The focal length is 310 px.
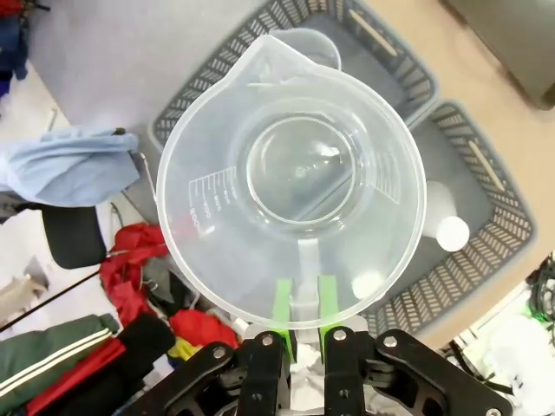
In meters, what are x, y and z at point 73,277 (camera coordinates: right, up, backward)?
(-1.477, -0.463, -1.877)

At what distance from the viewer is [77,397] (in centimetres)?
75.7

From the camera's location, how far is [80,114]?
1.578 m

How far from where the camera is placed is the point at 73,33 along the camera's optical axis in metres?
1.468

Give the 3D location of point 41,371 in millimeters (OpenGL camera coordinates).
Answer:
(-736, -488, -674)

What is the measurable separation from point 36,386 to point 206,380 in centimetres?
103.7

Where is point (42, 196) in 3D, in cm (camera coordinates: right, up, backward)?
(-91.2, 6.4, -96.1)

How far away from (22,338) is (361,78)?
1.164 metres

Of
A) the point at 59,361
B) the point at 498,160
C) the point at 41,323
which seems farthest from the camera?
the point at 41,323

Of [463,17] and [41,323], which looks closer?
[463,17]

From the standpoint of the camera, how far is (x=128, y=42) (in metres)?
1.411

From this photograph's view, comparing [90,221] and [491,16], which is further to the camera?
[90,221]

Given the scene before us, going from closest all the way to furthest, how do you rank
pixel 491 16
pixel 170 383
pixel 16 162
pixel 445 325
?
pixel 170 383, pixel 491 16, pixel 445 325, pixel 16 162

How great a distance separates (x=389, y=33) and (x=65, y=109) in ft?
6.648

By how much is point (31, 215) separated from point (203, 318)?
1639mm

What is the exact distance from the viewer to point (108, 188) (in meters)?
1.256

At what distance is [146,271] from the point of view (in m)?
1.466

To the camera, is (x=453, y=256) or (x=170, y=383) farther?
(x=453, y=256)

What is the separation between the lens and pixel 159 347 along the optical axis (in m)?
1.265

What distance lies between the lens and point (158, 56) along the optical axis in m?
1.398

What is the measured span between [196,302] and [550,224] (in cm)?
152.0

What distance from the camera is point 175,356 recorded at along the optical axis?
4.918 feet

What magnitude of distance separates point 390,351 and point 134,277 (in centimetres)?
156.8
